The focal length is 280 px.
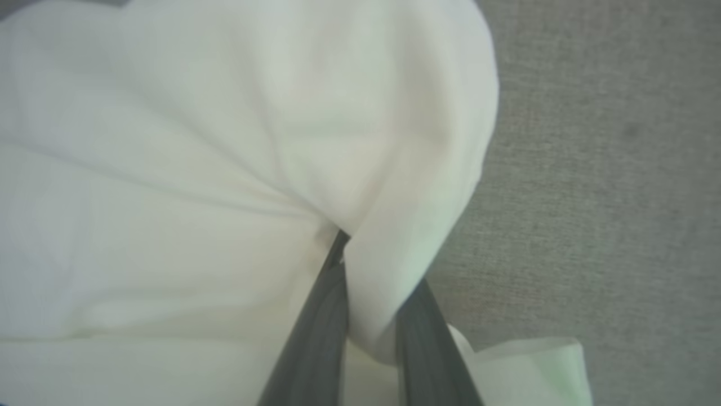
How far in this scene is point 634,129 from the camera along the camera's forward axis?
0.091 meters

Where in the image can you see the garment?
(196,170)

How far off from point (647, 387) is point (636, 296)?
4.1cm

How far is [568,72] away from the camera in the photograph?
0.295 ft

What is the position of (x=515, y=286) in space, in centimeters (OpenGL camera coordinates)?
(5.6, -3.0, -10.1)

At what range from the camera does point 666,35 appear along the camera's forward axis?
0.086m

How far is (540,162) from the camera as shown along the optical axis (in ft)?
0.309

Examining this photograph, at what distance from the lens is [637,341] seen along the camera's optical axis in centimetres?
10.1

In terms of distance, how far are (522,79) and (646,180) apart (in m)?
0.056

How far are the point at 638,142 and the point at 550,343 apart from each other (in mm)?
78

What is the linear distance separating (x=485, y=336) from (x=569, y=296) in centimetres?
3.4

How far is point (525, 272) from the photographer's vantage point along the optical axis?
100 millimetres

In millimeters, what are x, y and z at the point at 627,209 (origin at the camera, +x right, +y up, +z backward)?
(93, -2, -94)

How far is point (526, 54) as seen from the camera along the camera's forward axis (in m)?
0.090

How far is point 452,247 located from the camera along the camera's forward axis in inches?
3.97
